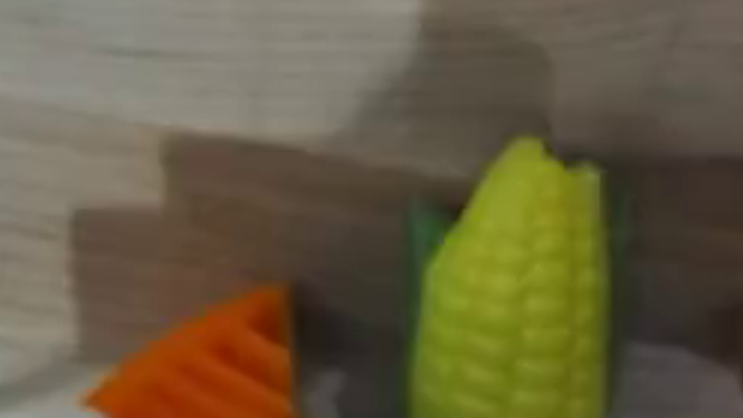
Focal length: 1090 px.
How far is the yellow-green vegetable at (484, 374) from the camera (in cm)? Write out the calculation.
Physical size ≈ 3.1 cm
Opposite edges: (409, 370), (606, 381)
Apparent size = √((606 − 409)² + (381 − 370)²) = 197 px
Depth = focal length × physical size ÷ apparent size = 1090 × 3.1 ÷ 197 = 17.2 cm
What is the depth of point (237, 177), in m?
0.183
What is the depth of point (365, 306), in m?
0.198
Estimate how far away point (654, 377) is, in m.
0.206
